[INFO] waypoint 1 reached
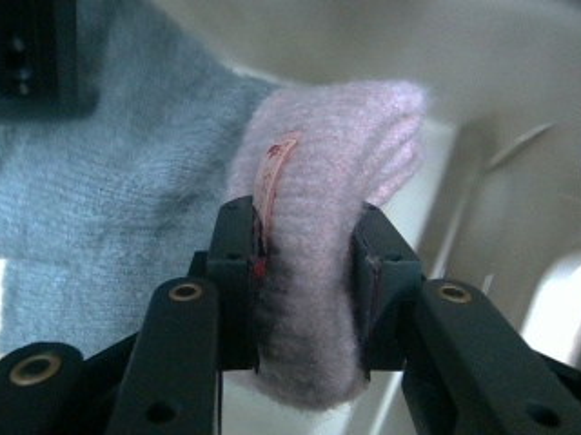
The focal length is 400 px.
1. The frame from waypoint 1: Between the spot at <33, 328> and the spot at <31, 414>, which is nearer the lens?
spot at <31, 414>
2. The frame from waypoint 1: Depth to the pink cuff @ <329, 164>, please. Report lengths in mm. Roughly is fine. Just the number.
91
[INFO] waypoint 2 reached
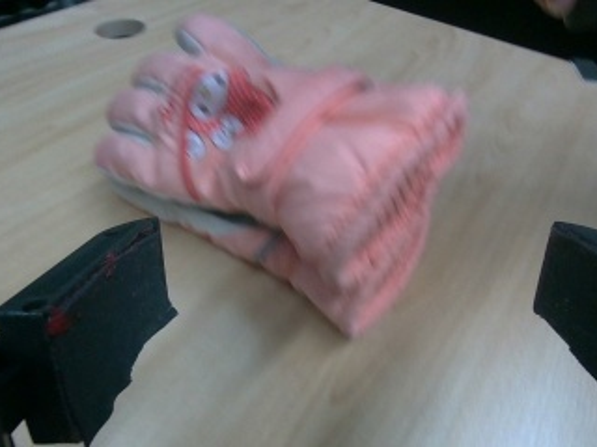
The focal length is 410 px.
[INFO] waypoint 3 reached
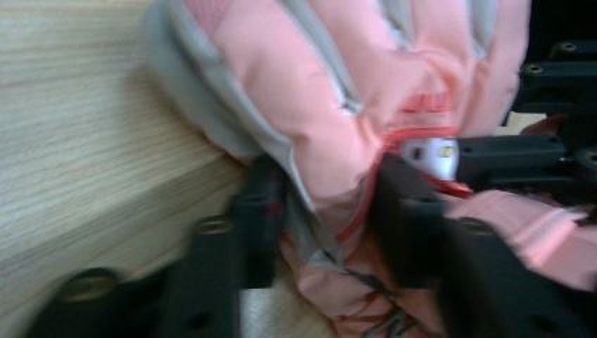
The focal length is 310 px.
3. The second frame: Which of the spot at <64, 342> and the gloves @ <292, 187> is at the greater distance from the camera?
gloves @ <292, 187>
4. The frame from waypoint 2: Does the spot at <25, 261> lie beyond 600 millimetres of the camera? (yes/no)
No
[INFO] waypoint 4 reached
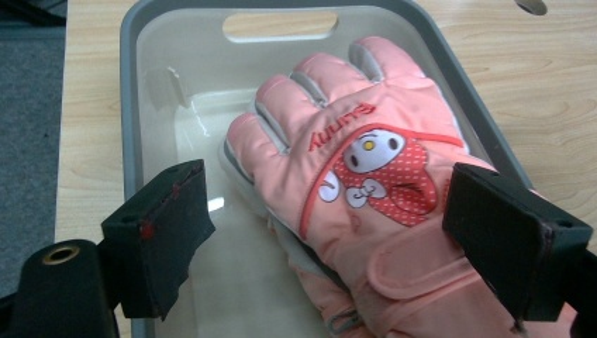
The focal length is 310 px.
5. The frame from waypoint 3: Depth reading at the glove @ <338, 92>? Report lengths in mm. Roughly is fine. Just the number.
83
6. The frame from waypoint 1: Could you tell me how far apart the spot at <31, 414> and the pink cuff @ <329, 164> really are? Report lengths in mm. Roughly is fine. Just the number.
71
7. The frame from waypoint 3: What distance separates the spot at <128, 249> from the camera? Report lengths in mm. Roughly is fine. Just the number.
88
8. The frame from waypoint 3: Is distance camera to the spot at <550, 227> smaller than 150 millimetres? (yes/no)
Yes
